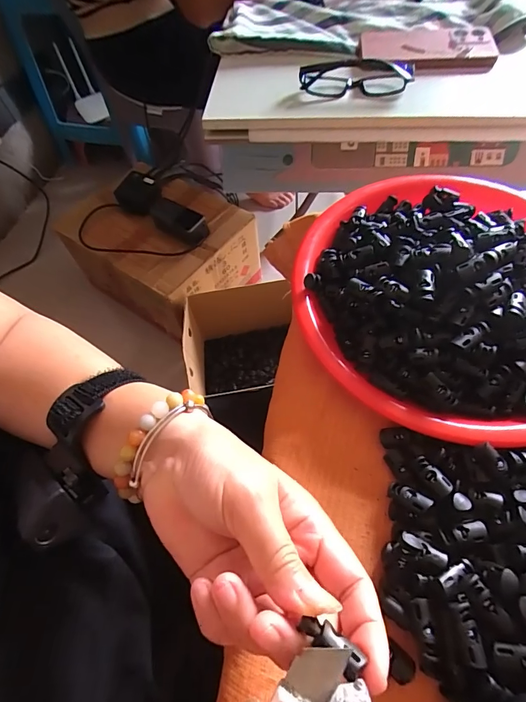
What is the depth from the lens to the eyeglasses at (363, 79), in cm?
47.6
